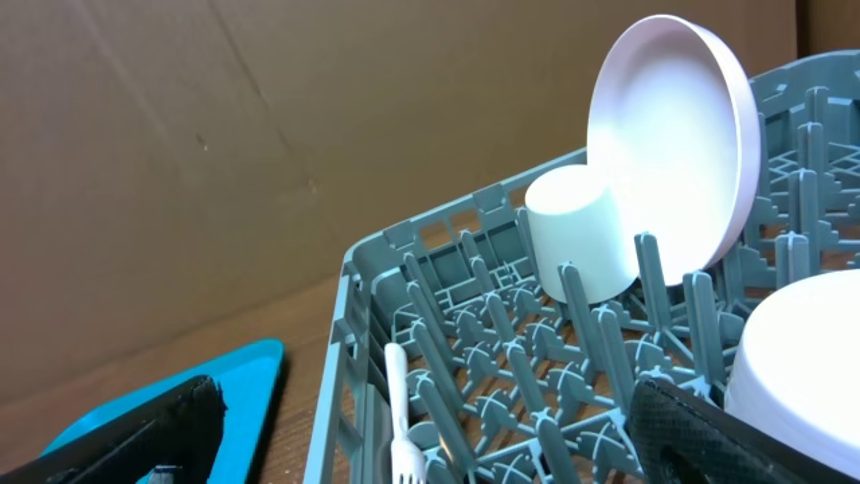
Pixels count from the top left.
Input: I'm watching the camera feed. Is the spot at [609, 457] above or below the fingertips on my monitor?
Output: below
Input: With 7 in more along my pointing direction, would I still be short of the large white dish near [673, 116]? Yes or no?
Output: yes
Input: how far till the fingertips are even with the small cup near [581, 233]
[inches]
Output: 7.8 in
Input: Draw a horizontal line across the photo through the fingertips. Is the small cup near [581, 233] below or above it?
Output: above
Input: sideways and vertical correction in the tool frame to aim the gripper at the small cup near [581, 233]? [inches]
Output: right 4.1 in / down 1.8 in
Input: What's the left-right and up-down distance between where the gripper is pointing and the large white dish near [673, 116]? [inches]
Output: right 6.7 in / up 0.9 in
